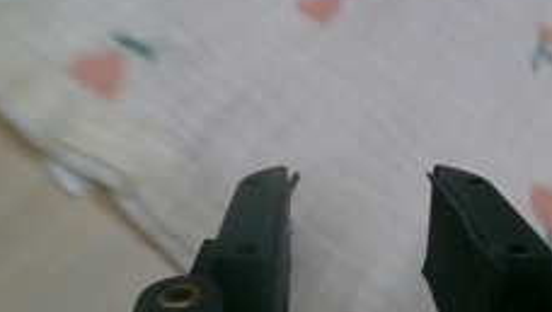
how far away is the cloth at (475, 42) from the camera in this shot
Report lengths in millimeters. Just the number.
204
What's the distance from my viewpoint to point (209, 6)? Report lengths in millimeters. Just the number.
184
Guess how far point (468, 107) is from the lens. Report lengths in millimeters. Just the number.
182
Which is nearest the camera out of point (388, 114) and point (245, 192)?
point (245, 192)
Please estimate how far point (388, 114) lies from point (122, 156). Report lengths in millimeters. Just the number.
84
Distance from camera to point (112, 293): does it exceed 80 mm? (Y/N)
Y
How far away does point (122, 156) sit from the point where this was shot? Report lengths in millimeters. Just the number.
143
What's the camera's distance to point (124, 175)? Report lengths in millimeters. Just the number.
140
